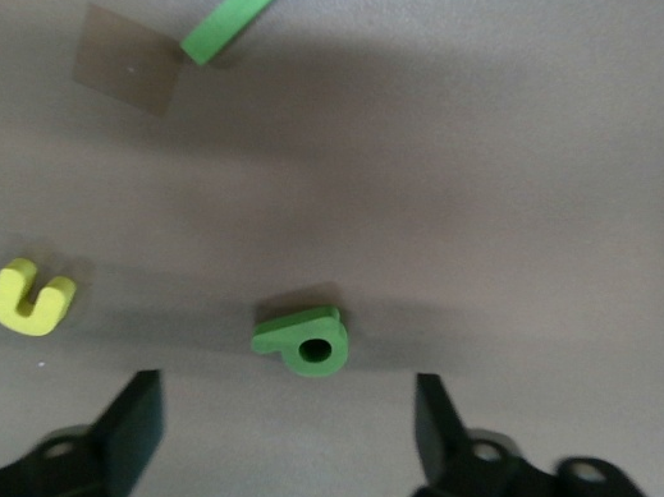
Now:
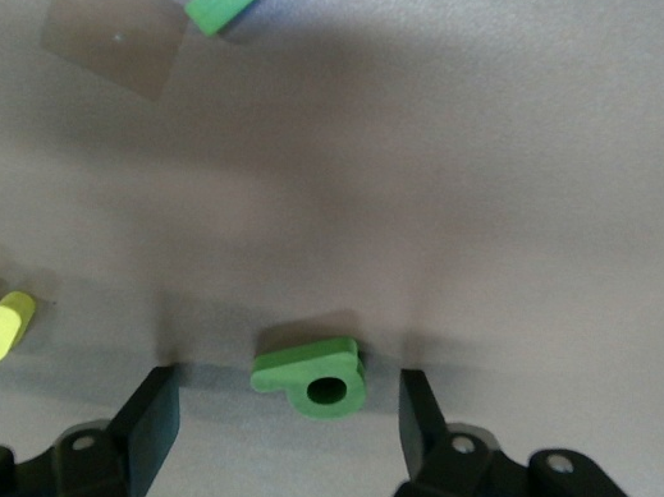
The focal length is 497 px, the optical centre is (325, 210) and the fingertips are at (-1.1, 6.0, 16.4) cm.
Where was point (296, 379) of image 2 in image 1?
[289, 340]
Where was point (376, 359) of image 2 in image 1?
[358, 322]
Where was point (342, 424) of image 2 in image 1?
[331, 381]
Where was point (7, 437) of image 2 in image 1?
[56, 400]
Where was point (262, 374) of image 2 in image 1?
[261, 338]
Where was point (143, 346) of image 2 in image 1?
[163, 319]
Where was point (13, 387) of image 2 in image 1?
[59, 356]
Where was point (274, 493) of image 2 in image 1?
[280, 446]
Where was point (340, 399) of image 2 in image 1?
[327, 357]
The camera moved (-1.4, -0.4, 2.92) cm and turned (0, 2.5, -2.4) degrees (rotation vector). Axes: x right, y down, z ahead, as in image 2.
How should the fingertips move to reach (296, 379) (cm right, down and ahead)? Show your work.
Same point in image 1: (289, 340)
Lens distortion: small
With the camera's turn undone = (289, 340) rotated by (0, -2.5, 2.4) degrees = (262, 338)
Parallax in y = 338 - 379 = -41 px
Pixels from centre = 338 - 210 = 128 px
Depth = (focal length × move down - pixels from centre × move ahead) / parallax = (497 × (-0.4) - 128 × 2.92) / (-41) = (-198.8 - 373.76) / (-41) = -572.56 / (-41) = 14.0 cm
Right of the camera = (x - centre x) × depth / focal length = (296 - 325) × 14.0 / 497 = -0.8 cm
Down from the camera = (y - centre y) × depth / focal length = (379 - 210) × 14.0 / 497 = 4.8 cm
From the fingertips = (right, down, depth) - fingertips = (-0.8, 4.8, 14.0) - (-1.1, 6.0, 16.4) = (0.3, -1.2, -2.4) cm
Between the fingers? maybe
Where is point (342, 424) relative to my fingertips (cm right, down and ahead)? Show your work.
Same point in image 1: (331, 381)
Lens distortion: small
With the camera's turn undone = (331, 381) rotated by (0, -2.5, 2.4) degrees = (302, 381)
Parallax in y = 381 - 424 = -43 px
Pixels from centre = 381 - 210 = 171 px
Depth = (focal length × move down - pixels from centre × move ahead) / parallax = (497 × (-0.4) - 171 × 2.92) / (-43) = (-198.8 - 499.32) / (-43) = -698.12 / (-43) = 16.2 cm
Right of the camera = (x - centre x) × depth / focal length = (342 - 325) × 16.2 / 497 = 0.6 cm
Down from the camera = (y - centre y) × depth / focal length = (424 - 210) × 16.2 / 497 = 7.0 cm
From the fingertips = (right, down, depth) - fingertips = (0.6, 7.0, 16.2) - (-1.1, 6.0, 16.4) = (1.7, 1.0, -0.2) cm
Between the fingers? maybe
